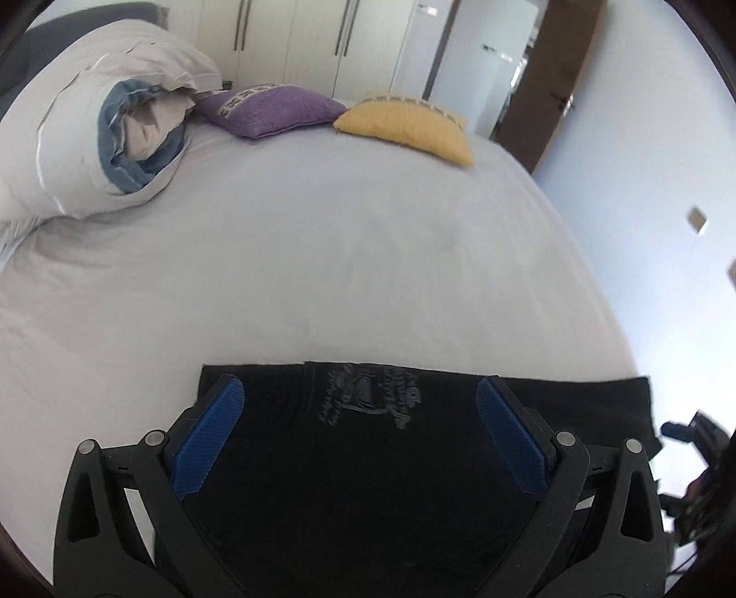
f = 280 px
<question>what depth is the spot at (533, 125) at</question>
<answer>about 69.9 in</answer>
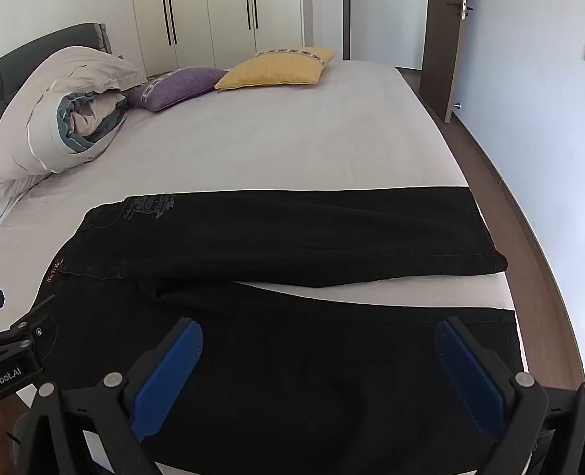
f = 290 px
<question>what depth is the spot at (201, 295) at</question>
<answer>about 13.0 in</answer>
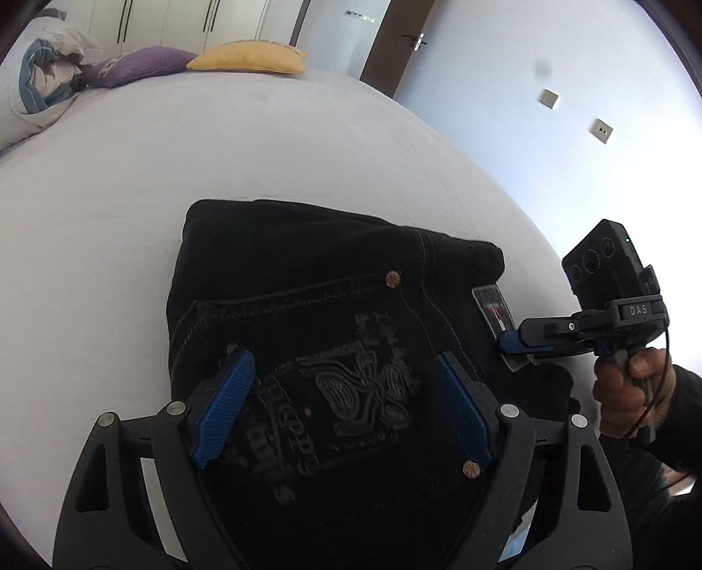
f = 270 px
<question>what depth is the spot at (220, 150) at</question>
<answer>about 13.0 in</answer>
